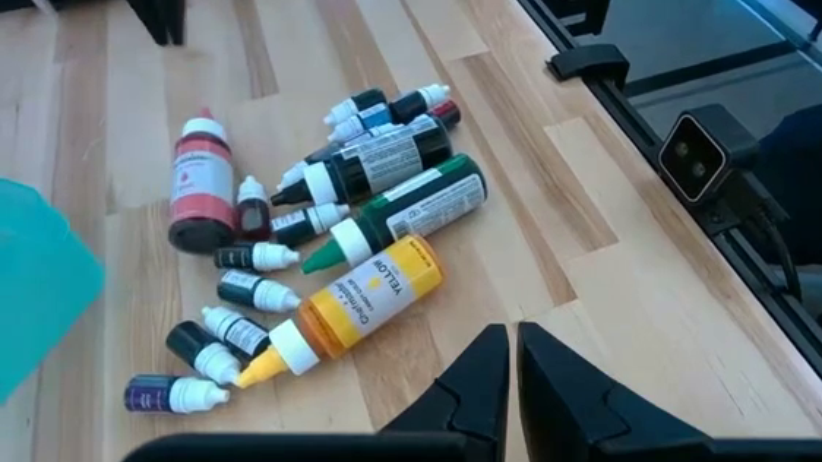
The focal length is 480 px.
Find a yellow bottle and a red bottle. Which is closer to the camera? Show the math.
Yellow bottle: at (388, 282), depth: about 25.1 cm
Red bottle: at (252, 195), depth: about 30.2 cm
Compare the depths: 25.1 < 30.2
Closer: yellow bottle
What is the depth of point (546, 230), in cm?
30.8
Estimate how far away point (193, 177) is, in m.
0.288
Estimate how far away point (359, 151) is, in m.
0.298
